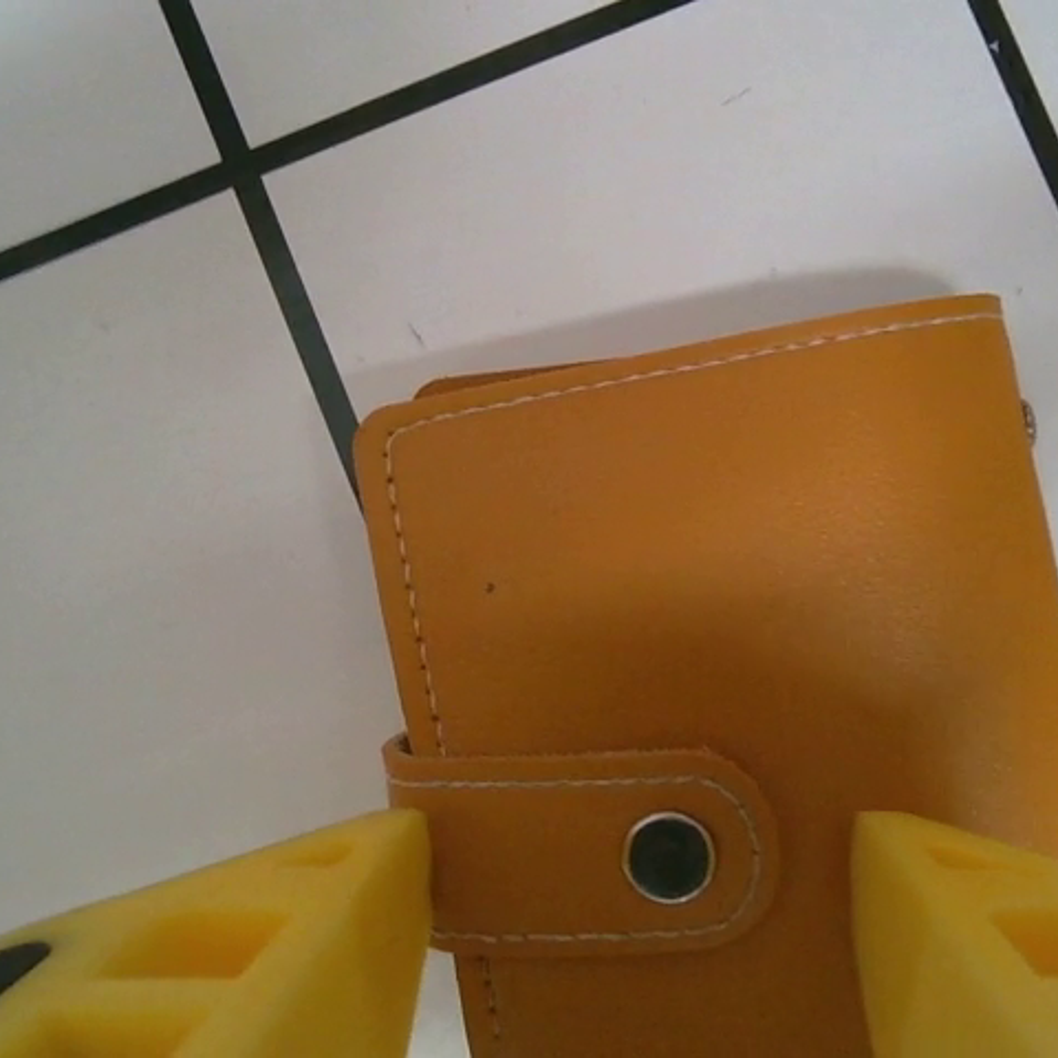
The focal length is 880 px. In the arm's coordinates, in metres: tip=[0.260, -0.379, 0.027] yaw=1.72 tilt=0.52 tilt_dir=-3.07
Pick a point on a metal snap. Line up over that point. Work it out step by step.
Metal snap: pixel (668, 854)
Going straight down, the gripper lands at: (641, 851)
Error right in the picture ≈ 0.002 m
Error up in the picture ≈ 0.001 m
Picture right, in the arm's axes = (cos(yaw), sin(yaw)) = (cos(1.72), sin(1.72)) = (-0.149, 0.989)
Picture up, in the arm's axes = (-sin(yaw), cos(yaw)) = (-0.989, -0.149)
Move = error right · picture right + error up · picture up = 0.002 · (-0.149, 0.989) + 0.001 · (-0.989, -0.149) = (-0.001, 0.002) m
New position = tip + move = (0.260, -0.379) + (-0.001, 0.002) = (0.259, -0.377) m
Distance to move = √((-0.001)² + 0.002²) = 0.002 m
Lined up already (within 0.02 m)? 0.002 < 0.02, so yes
